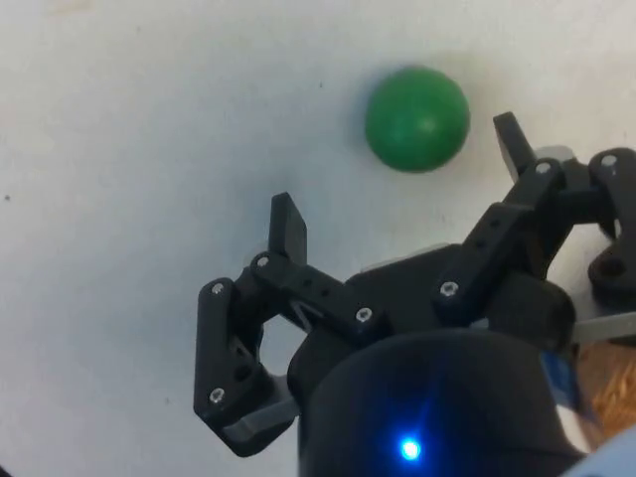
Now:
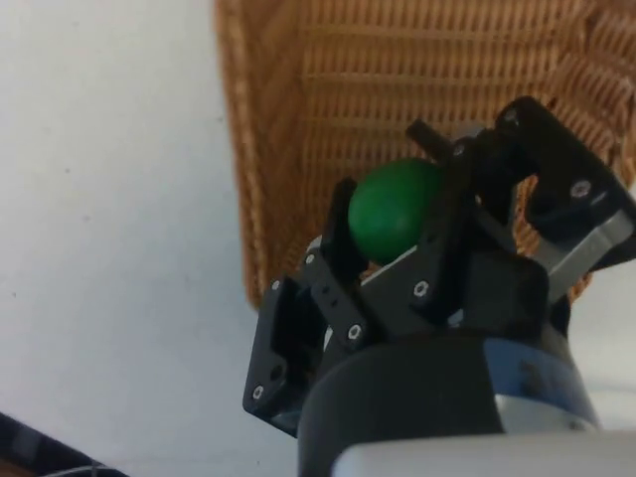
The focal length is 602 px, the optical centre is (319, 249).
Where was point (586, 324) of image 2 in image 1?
out of view
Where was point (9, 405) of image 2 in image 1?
out of view
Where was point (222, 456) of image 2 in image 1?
out of view
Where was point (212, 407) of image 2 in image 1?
out of view
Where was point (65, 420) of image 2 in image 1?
out of view
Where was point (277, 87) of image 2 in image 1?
out of view
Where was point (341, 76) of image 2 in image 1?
out of view
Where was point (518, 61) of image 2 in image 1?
out of view
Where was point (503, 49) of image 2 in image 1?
out of view
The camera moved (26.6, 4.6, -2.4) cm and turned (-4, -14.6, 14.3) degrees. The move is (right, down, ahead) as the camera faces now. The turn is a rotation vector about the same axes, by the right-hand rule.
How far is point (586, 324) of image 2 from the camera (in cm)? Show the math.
Same point in image 1: out of view, so can't triangulate
Depth by eye ~ 46.0 cm
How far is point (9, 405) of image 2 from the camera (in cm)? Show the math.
Same point in image 1: out of view, so can't triangulate
Depth by eye ~ 60.2 cm
